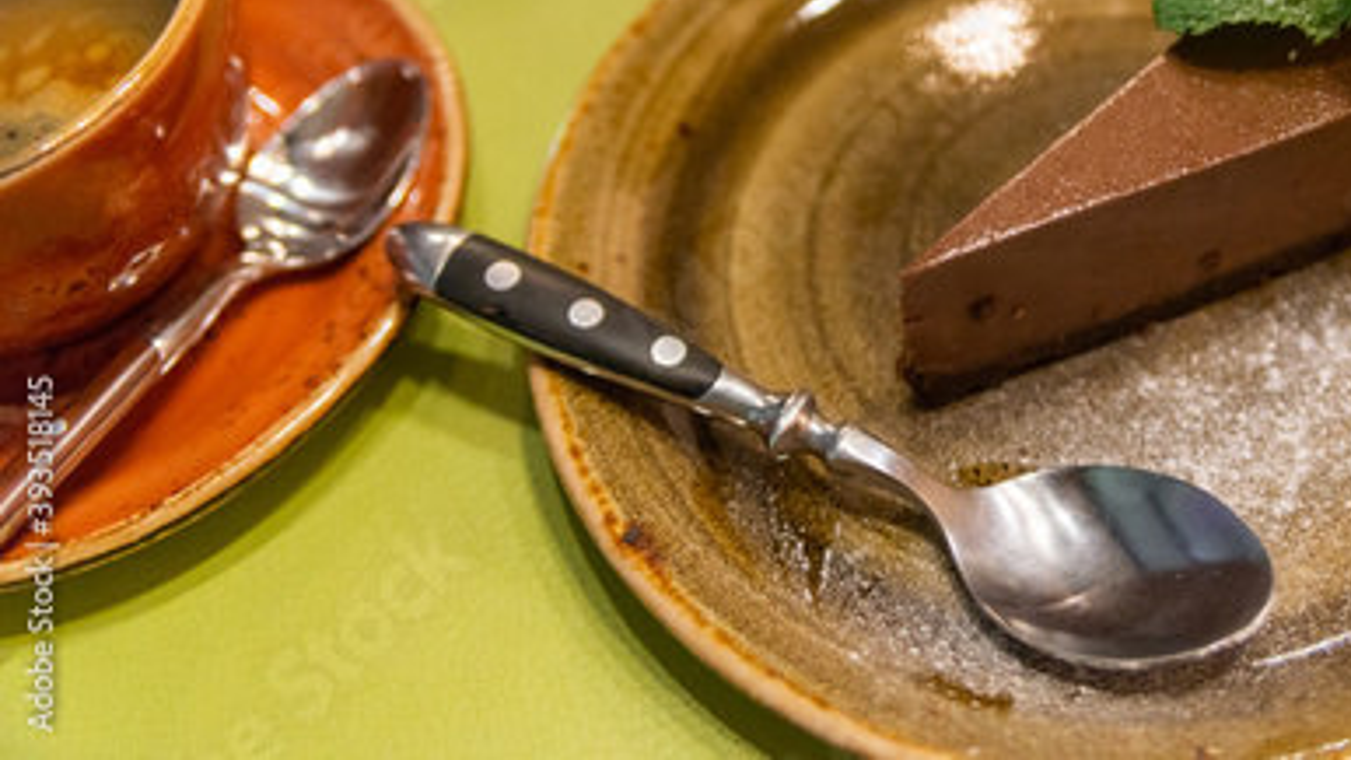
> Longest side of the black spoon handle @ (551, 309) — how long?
around 5.3 centimeters
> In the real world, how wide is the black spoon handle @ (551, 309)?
1.2 centimeters, roughly.
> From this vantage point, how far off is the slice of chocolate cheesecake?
I'd estimate 31.3 centimeters.
